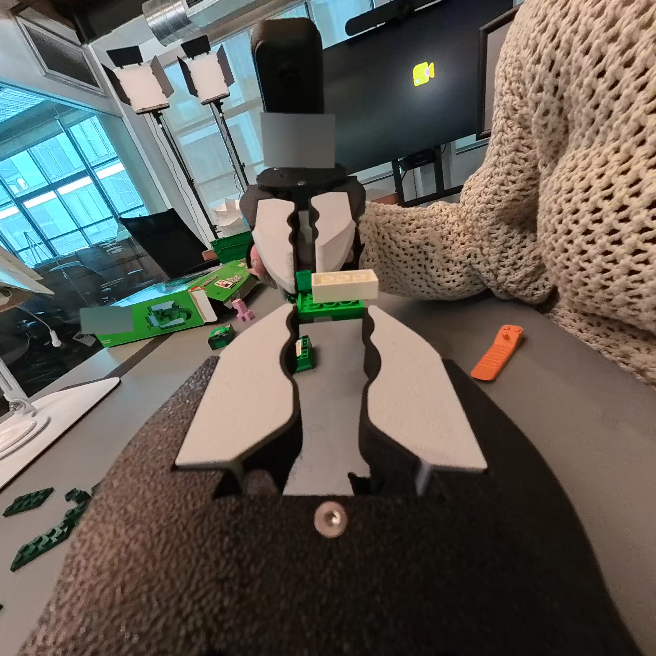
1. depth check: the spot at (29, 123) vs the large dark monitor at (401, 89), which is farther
The spot at (29, 123).
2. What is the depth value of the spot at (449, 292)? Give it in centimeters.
About 30.8 cm.
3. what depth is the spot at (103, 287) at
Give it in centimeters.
About 321.2 cm.
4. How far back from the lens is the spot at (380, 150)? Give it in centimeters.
About 263.2 cm.
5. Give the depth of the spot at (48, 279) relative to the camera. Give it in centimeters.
About 305.7 cm.
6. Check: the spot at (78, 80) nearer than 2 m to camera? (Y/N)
N.
